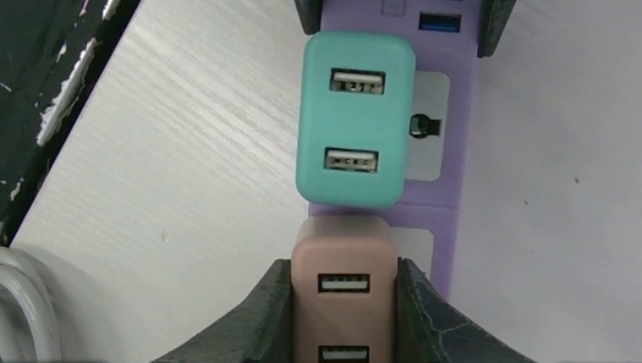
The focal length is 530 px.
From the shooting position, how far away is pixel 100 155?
0.212 metres

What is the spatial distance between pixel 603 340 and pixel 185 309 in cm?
17.0

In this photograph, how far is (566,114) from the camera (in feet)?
0.624

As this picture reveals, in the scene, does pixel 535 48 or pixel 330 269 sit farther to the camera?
pixel 535 48

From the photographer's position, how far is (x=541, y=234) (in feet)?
0.649

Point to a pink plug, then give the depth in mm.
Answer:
(343, 323), 124 mm

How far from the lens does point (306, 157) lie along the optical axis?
0.121 m

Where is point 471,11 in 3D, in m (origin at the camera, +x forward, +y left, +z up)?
(0.158, -0.045, 0.051)

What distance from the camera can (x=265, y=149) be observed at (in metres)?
0.205

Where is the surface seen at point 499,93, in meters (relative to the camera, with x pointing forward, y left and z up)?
(0.192, -0.066, 0.032)

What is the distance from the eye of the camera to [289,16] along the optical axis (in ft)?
0.644

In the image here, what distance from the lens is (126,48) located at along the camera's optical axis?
205 millimetres

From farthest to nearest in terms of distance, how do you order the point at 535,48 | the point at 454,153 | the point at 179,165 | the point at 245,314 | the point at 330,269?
the point at 179,165 → the point at 535,48 → the point at 454,153 → the point at 330,269 → the point at 245,314

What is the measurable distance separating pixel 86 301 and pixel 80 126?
0.072 m

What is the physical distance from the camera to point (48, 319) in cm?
20.5

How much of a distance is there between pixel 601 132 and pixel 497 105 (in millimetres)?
40

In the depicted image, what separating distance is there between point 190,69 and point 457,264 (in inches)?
4.99

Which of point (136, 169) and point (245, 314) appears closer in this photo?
point (245, 314)
